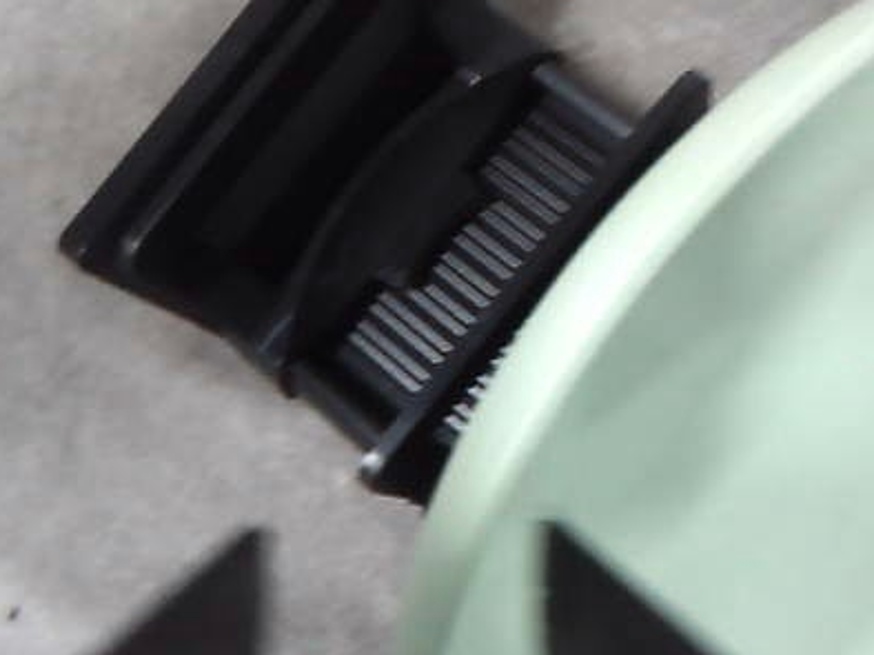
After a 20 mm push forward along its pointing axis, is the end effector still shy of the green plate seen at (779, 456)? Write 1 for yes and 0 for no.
1
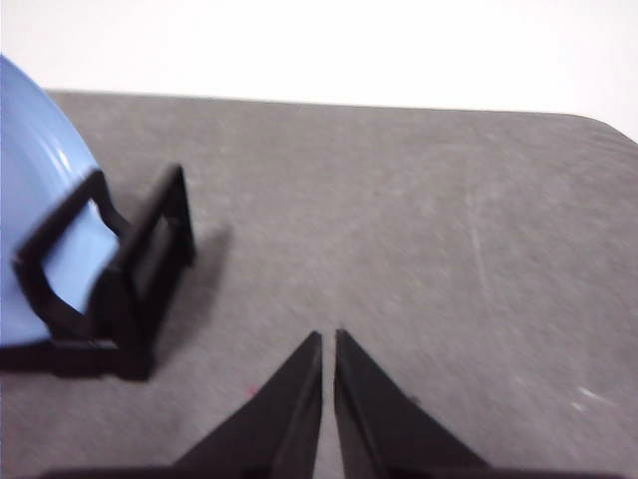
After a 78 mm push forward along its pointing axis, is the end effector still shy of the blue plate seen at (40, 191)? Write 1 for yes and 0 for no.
1
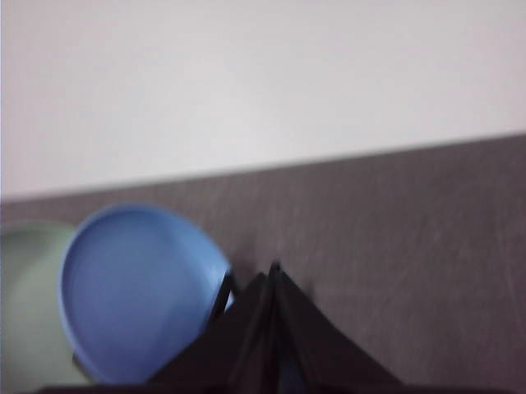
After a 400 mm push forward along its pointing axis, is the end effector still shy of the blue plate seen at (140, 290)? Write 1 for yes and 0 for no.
0
